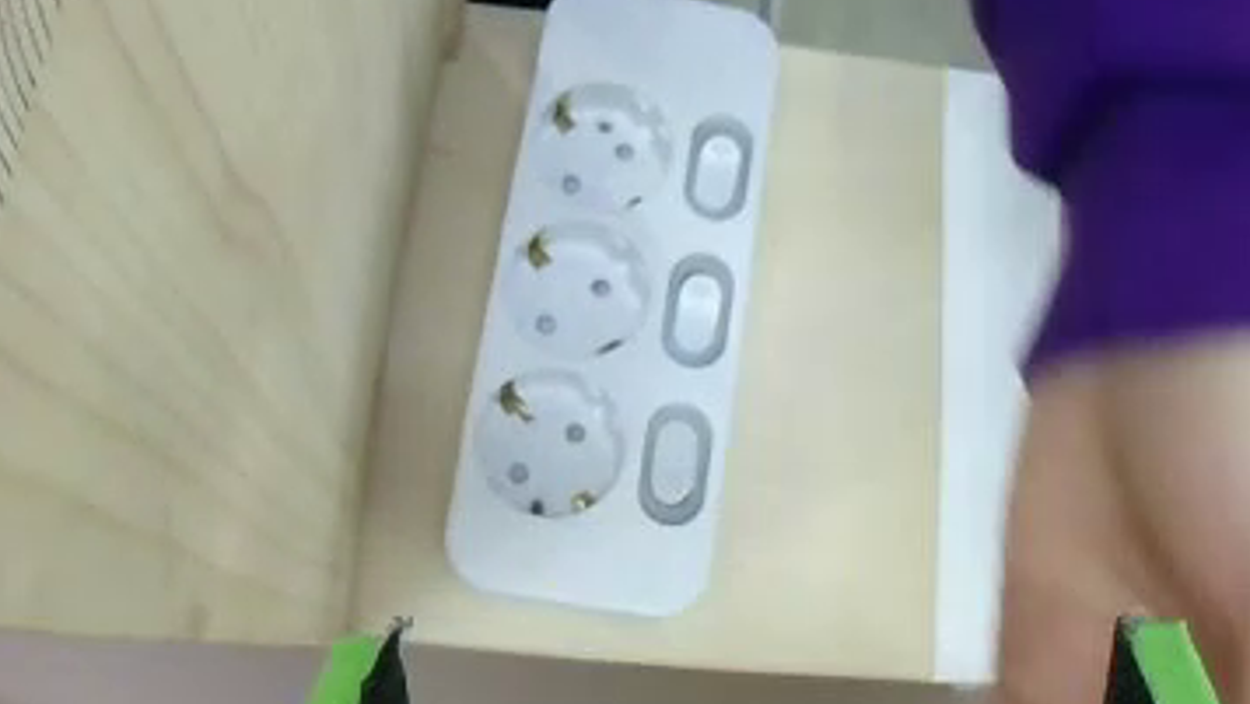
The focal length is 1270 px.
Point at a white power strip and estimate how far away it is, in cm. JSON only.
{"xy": [596, 439], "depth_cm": 33.1}
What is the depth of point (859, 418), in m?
0.38
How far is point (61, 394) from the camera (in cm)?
10.8
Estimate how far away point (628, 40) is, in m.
0.37
